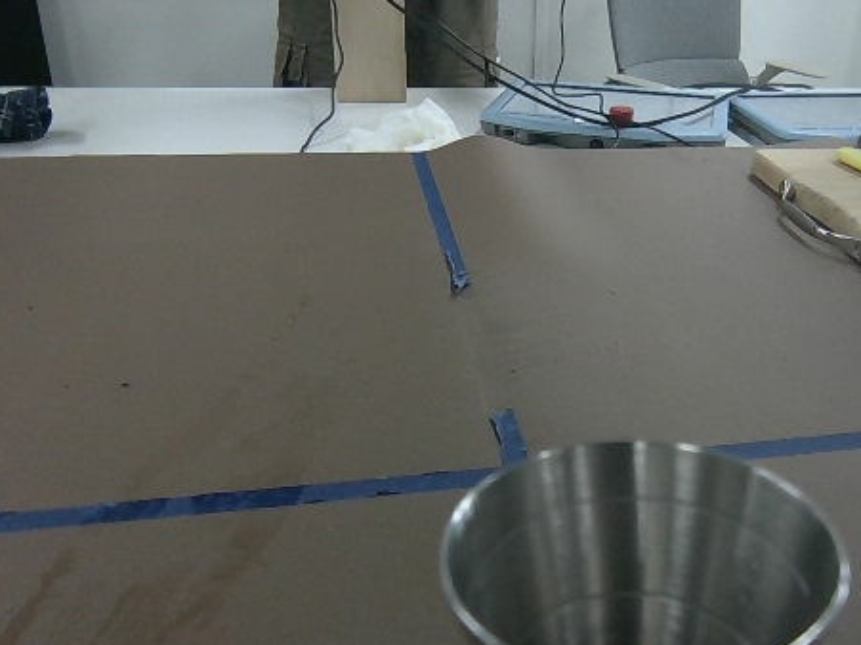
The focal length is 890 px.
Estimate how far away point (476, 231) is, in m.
0.524
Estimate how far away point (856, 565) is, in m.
0.282
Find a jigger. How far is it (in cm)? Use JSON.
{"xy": [644, 590], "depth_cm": 22.0}
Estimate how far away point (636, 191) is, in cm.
60.5
